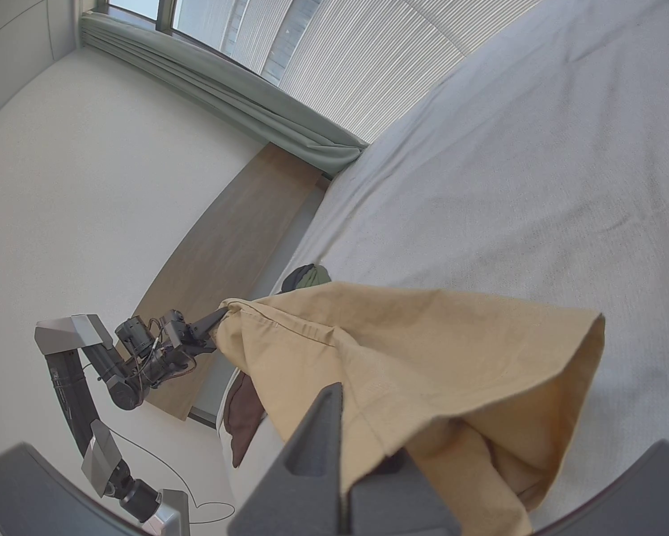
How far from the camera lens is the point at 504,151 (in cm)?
23.8

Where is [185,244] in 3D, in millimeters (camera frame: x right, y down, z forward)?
(-678, -105, 944)

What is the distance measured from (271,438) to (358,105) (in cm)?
143.2

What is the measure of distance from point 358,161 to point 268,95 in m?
0.61

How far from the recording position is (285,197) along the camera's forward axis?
4.110 feet

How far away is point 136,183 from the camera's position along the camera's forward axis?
909 millimetres

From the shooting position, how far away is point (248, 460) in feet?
1.23

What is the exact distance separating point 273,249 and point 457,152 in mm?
947

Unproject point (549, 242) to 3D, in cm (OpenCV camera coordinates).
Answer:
(17.5, -2.0, 14.3)

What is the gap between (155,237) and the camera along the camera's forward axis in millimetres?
907

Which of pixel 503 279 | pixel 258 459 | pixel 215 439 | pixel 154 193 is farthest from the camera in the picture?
pixel 154 193

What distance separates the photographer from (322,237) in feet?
2.59

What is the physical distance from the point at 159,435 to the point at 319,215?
1186 mm

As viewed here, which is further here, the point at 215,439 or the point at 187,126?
the point at 187,126

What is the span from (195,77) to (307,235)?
1165 millimetres

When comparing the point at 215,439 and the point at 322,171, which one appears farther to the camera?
the point at 322,171

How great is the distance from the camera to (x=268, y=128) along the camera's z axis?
1.16 m

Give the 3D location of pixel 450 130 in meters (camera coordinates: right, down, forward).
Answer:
(0.243, -0.287, 0.409)

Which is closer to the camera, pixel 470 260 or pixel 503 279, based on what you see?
pixel 503 279

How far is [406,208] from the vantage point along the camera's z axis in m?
0.40

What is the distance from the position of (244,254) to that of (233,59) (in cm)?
115.4

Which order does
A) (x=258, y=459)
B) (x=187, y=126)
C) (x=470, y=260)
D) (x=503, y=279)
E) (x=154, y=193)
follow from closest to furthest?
(x=503, y=279) < (x=470, y=260) < (x=258, y=459) < (x=154, y=193) < (x=187, y=126)

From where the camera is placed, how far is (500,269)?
178 millimetres
